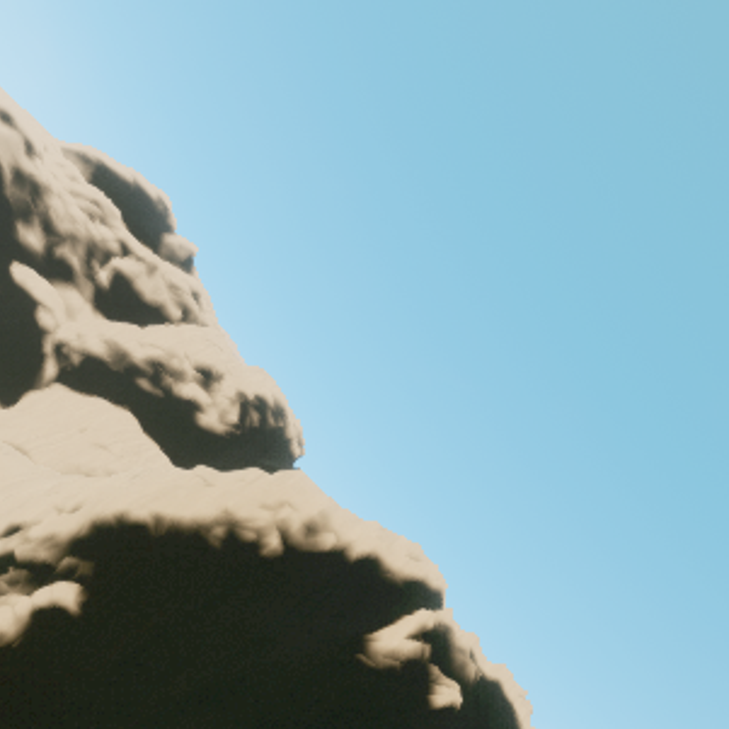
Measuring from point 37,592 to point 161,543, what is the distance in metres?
5.17

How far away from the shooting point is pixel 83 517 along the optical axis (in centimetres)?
2998

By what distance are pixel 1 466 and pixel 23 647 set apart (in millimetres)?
23736

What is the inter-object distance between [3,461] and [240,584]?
26199 millimetres

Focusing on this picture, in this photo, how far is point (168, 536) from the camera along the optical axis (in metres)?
29.6

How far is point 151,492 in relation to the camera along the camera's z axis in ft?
100

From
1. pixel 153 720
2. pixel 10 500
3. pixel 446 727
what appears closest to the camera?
pixel 153 720

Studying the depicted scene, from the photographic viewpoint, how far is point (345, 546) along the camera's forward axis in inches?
1246

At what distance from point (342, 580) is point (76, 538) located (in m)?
11.1

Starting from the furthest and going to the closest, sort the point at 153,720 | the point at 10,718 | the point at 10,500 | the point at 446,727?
the point at 10,500, the point at 446,727, the point at 153,720, the point at 10,718

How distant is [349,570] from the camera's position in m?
31.5

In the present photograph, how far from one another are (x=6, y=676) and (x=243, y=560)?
1014 centimetres

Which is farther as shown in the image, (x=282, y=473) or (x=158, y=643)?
(x=282, y=473)

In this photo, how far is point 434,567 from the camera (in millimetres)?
35048

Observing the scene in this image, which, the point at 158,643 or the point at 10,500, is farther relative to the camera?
the point at 10,500

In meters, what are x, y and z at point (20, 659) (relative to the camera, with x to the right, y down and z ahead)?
(-13.14, 11.32, 27.01)

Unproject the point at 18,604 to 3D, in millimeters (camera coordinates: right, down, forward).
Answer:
(-13666, 9480, 28004)

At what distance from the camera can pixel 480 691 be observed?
34.7m

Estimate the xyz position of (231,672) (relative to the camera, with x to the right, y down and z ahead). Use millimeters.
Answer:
(-5328, 12104, 29085)

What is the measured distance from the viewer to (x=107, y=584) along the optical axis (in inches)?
1113

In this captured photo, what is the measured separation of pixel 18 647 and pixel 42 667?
3.89ft

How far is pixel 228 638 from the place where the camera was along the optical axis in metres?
30.1

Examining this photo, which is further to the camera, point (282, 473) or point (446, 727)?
point (282, 473)
